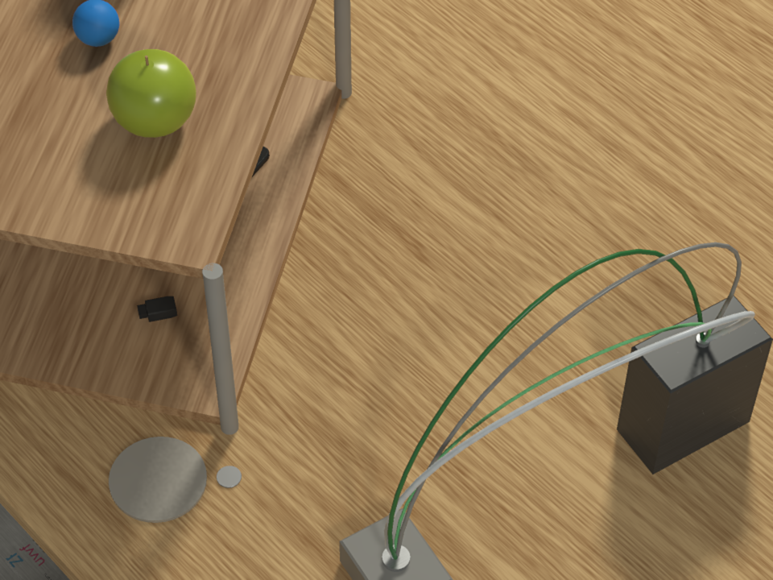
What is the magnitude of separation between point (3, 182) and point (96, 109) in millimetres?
112

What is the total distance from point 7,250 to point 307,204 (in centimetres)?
30.6

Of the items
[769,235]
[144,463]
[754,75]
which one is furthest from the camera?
[754,75]

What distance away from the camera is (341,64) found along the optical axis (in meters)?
2.034

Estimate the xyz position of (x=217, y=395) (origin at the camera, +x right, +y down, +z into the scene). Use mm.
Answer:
(-155, 97, 1773)

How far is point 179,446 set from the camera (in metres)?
1.805

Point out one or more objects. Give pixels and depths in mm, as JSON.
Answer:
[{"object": "ball", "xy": [96, 22], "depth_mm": 1754}, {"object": "coin", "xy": [229, 477], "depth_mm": 1787}]

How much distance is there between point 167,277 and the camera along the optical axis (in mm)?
1912

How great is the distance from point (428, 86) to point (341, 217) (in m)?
0.203

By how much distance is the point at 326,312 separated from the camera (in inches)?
74.97

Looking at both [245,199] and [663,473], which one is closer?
[663,473]

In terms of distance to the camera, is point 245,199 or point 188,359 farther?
point 245,199

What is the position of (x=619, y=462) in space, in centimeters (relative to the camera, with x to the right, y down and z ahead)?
(21.7, 16.1, 180.1)

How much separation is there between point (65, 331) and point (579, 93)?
24.16 inches

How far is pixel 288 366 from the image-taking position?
1.865 m

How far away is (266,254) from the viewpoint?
193.0 centimetres

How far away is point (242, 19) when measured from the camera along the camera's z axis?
1808 mm

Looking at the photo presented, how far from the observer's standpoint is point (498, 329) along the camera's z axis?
6.210ft
